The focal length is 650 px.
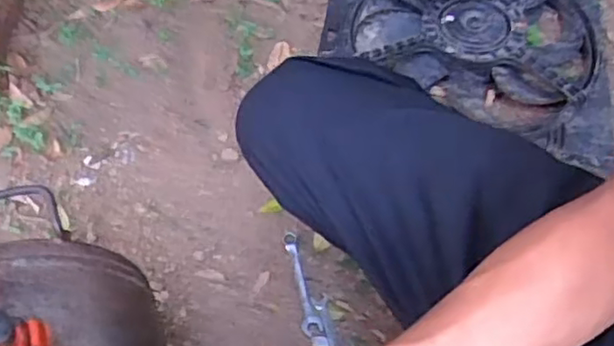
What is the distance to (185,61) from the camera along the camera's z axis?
1.079 meters

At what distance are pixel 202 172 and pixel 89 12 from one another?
409mm

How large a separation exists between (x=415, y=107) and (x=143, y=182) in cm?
51.2

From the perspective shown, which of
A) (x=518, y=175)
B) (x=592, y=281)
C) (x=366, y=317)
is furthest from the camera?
(x=366, y=317)

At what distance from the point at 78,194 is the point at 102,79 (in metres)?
0.224

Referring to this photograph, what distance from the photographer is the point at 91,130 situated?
3.275 ft

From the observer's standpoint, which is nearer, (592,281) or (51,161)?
(592,281)

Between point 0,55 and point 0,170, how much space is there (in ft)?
0.804

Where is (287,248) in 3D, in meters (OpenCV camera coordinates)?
(-0.027, 0.101, 0.877)

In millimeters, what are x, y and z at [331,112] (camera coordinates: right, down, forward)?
(21, -54, 578)

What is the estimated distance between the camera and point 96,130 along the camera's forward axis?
99.8 centimetres

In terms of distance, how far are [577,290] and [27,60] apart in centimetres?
97.9

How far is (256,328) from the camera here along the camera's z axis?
82.0 centimetres

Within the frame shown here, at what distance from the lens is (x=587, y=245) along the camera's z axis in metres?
0.400

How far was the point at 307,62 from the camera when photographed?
2.083ft

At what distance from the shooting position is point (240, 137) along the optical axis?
63.8 cm

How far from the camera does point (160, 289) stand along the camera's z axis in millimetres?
854

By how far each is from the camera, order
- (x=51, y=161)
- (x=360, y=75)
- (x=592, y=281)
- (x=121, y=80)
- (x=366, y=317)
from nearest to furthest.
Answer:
(x=592, y=281), (x=360, y=75), (x=366, y=317), (x=51, y=161), (x=121, y=80)

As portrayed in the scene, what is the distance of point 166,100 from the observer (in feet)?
3.394

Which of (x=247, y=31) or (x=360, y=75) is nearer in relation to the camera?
(x=360, y=75)

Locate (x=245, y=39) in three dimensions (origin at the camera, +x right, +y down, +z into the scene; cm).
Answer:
(-10.4, -22.3, 109.1)

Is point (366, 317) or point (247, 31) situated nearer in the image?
point (366, 317)

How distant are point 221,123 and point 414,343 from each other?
671mm
